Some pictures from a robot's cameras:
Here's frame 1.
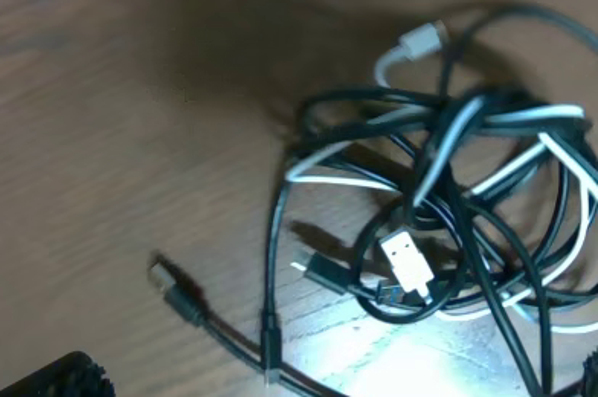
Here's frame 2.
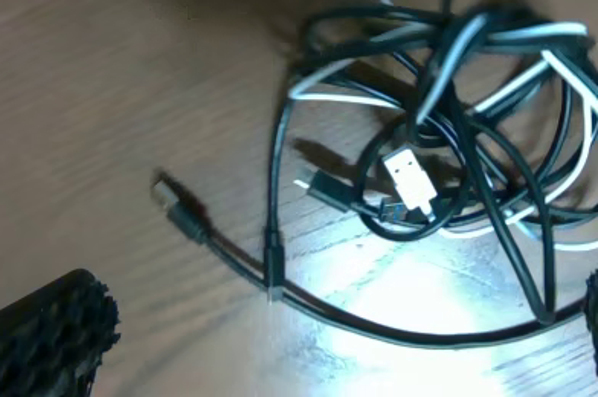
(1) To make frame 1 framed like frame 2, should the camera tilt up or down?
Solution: down
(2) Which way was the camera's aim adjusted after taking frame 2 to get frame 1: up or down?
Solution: up
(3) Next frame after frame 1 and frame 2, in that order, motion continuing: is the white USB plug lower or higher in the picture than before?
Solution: higher
